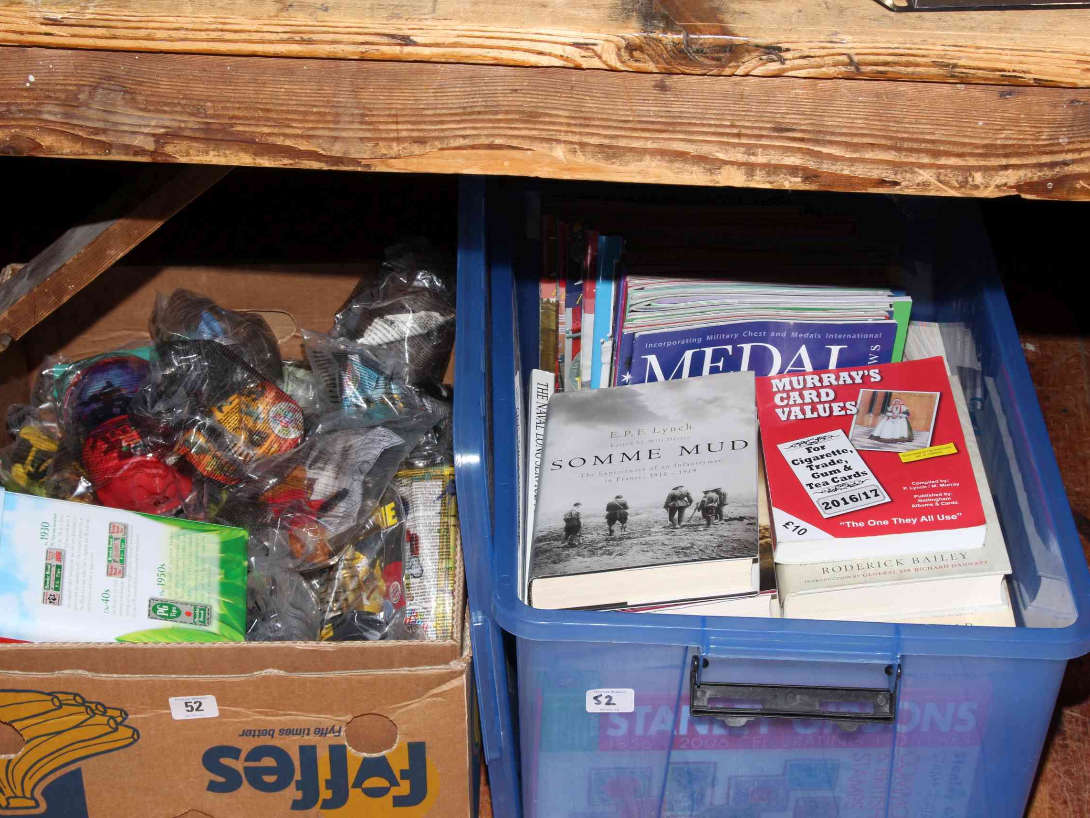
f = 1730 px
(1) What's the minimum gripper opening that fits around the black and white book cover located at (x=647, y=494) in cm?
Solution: 18.8 centimeters.
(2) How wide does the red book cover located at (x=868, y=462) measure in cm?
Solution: 14.3 centimeters.
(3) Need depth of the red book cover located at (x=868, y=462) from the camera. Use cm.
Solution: 119.5 centimeters.
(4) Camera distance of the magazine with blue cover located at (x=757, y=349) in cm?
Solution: 128.6 centimeters.
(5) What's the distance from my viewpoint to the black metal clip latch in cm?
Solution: 111.1 centimeters.
